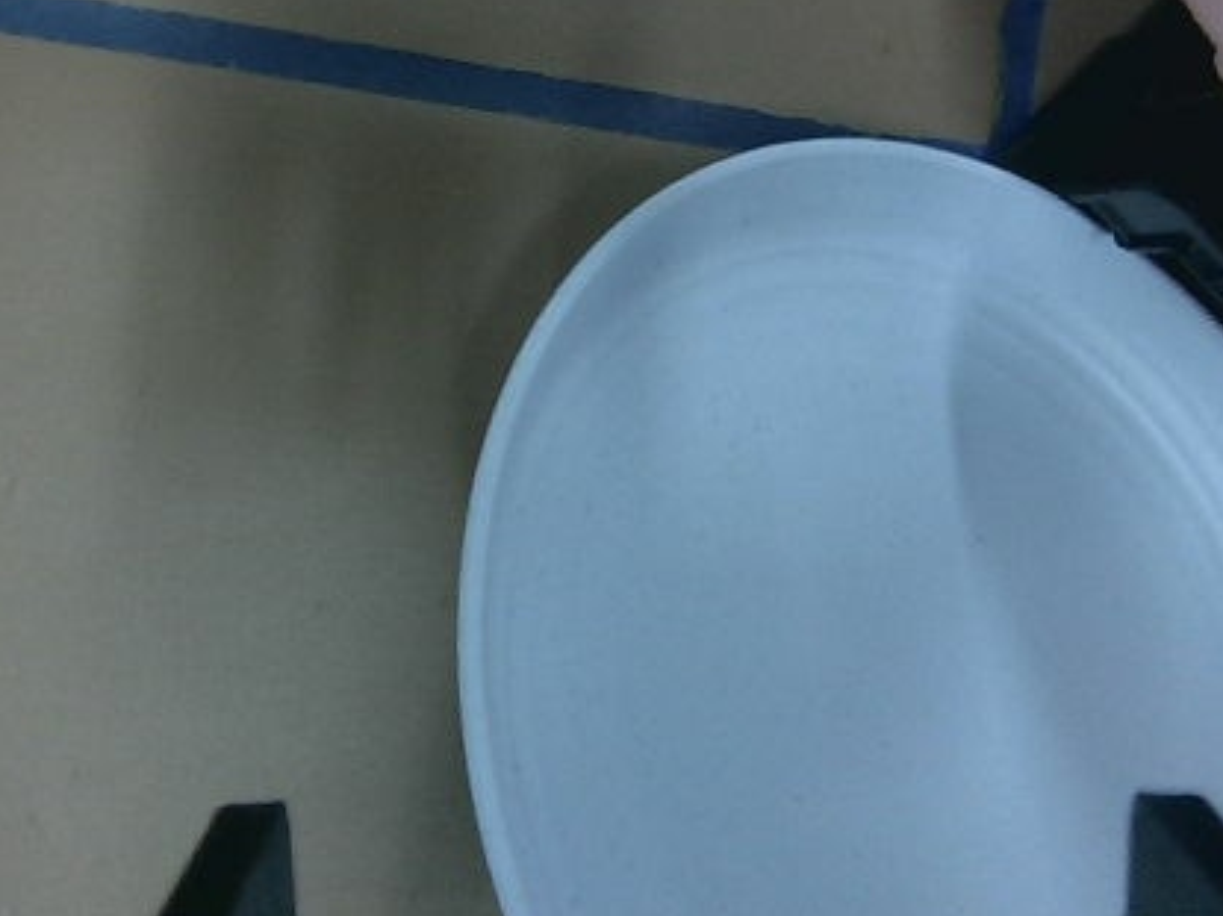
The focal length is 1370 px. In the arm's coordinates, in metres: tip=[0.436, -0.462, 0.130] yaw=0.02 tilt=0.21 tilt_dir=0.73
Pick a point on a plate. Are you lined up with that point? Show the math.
Plate: at (897, 534)
Where the gripper would land: (608, 695)
Offset right in the picture ≈ 0.061 m
Offset up in the picture ≈ 0.022 m
Picture right, in the arm's axes = (cos(yaw), sin(yaw)) = (cos(0.02), sin(0.02)) = (1.000, 0.020)
Picture up, in the arm's axes = (-sin(yaw), cos(yaw)) = (-0.020, 1.000)
Move = offset right × picture right + offset up × picture up = 0.061 × (1.000, 0.020) + 0.022 × (-0.020, 1.000) = (0.061, 0.023) m
Target = tip + move = (0.436, -0.462) + (0.061, 0.023) = (0.497, -0.439) m
Length of the move = √(0.061² + 0.023²) = 0.065 m
Lined up (within 0.02 m)? 0.065 ≥ 0.02, so no
